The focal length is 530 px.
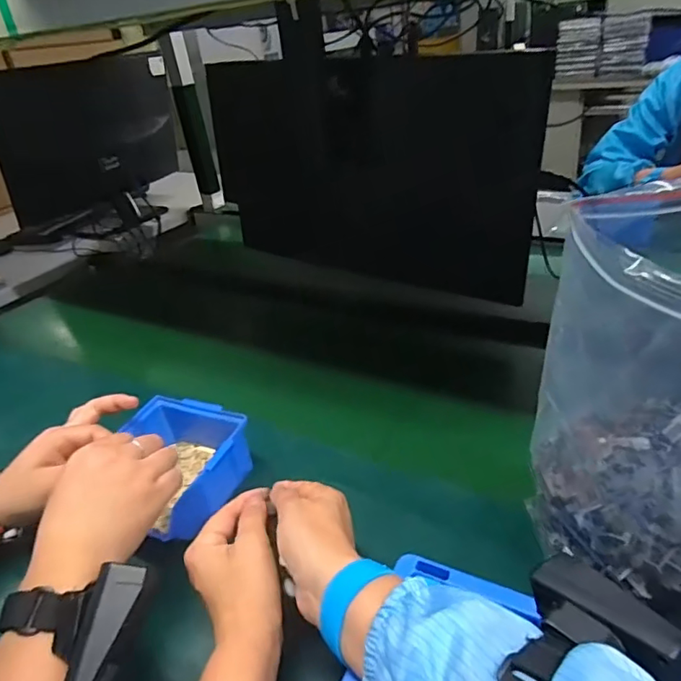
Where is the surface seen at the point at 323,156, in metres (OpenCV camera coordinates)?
(-0.023, -0.254, 0.733)

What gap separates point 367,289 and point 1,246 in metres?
1.020

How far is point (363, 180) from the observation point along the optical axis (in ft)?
2.396

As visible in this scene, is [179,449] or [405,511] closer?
[405,511]

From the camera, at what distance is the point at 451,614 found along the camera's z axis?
0.254m

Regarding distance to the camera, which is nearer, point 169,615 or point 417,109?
point 169,615

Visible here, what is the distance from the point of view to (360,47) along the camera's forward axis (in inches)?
26.51

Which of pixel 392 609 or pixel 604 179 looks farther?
pixel 604 179

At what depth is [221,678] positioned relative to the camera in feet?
0.993

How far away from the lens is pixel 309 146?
0.743 m

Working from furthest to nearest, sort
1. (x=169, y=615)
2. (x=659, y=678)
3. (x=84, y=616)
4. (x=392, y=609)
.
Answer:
(x=169, y=615), (x=84, y=616), (x=392, y=609), (x=659, y=678)

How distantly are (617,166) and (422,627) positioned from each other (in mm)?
1168

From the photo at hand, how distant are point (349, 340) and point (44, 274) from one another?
0.762 metres

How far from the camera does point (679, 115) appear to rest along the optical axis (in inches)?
46.51

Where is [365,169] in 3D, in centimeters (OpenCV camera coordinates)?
(3.4, -23.4, 72.4)

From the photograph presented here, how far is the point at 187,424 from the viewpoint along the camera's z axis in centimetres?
56.4

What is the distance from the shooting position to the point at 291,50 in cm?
66.0

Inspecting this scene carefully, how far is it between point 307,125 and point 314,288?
240 millimetres

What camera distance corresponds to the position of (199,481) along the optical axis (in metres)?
0.469

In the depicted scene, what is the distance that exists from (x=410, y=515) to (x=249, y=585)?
0.181m

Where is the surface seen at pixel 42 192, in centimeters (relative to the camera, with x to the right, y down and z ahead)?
(-72.1, -35.8, 128.3)

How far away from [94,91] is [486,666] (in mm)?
1420

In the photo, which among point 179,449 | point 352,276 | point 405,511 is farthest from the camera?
point 352,276
